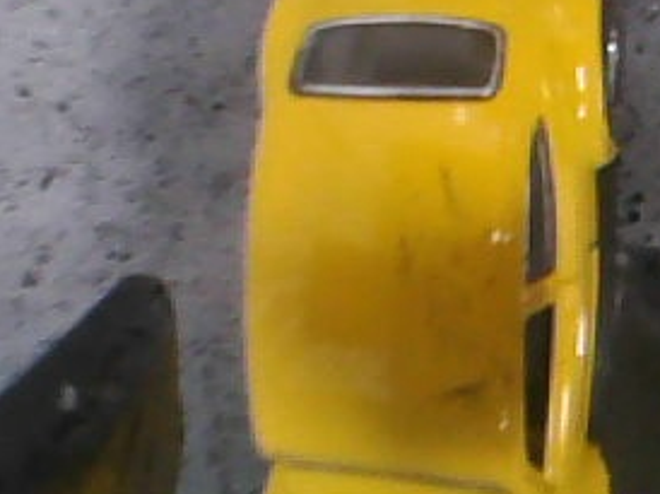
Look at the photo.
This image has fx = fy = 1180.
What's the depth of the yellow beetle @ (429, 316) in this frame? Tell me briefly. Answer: The depth is 4.8in.
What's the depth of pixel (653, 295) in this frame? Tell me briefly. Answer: The depth is 4.4in.
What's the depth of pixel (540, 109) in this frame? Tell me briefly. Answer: The depth is 4.8in.
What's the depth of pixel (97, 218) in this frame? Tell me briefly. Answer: The depth is 7.5in.
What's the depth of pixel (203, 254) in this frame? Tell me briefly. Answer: The depth is 7.2in.
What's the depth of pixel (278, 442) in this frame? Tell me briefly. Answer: The depth is 5.2in.
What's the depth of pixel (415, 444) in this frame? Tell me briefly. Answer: That's 4.9in.
